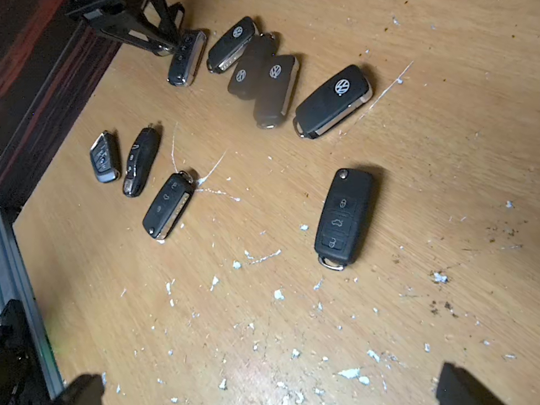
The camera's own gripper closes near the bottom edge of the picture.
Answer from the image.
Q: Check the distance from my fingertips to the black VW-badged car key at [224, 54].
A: 14.2 inches
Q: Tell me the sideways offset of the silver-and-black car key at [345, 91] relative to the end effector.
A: 2.5 inches to the right
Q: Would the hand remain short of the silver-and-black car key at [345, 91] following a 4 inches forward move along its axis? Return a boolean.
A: True
